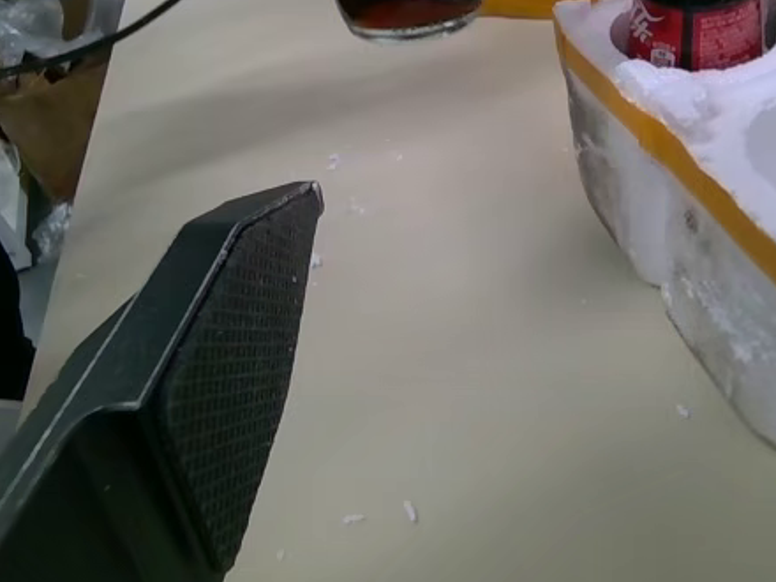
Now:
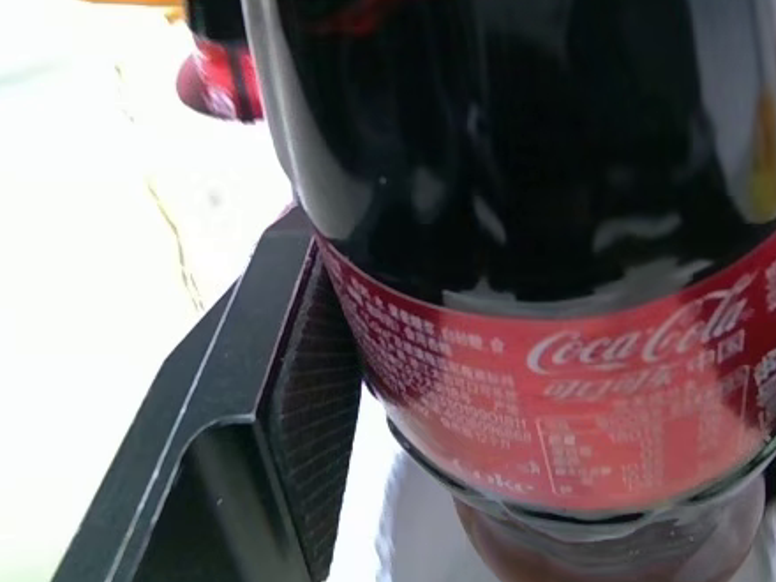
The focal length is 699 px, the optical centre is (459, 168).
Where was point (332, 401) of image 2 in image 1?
on the gripper
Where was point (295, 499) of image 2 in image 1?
on the gripper
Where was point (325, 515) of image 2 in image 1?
on the gripper
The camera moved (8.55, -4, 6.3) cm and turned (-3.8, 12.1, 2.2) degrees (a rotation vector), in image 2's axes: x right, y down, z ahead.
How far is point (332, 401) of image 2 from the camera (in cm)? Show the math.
Match in image 1: it moves with the camera, so can't triangulate
Estimated depth ≈ 7.0 cm
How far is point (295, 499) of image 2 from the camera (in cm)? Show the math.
Match in image 1: it moves with the camera, so can't triangulate
Estimated depth ≈ 6.3 cm
